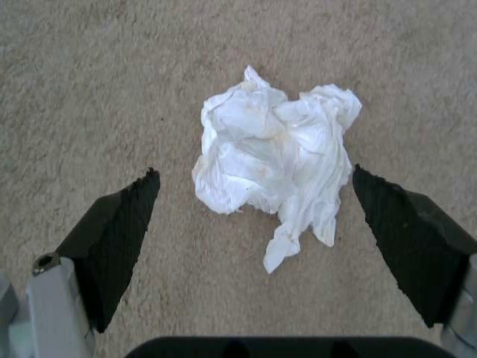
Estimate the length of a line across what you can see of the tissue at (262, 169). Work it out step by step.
True span ~ 9.5 cm
Edge pixels: (200, 155), (340, 187)
Span in pixels = sqrt((340 - 200)**2 + (187 - 155)**2) = 144 px
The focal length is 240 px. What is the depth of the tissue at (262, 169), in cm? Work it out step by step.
Depth = focal length * true span / span in pixels = 240 * 9.5 / 144 = 15.8 cm
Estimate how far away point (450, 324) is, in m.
0.074
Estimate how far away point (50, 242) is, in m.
0.174
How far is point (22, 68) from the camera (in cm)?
20.7
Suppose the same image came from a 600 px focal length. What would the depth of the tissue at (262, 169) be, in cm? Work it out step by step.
Depth = focal length * true span / span in pixels = 600 * 9.5 / 144 = 39.6 cm
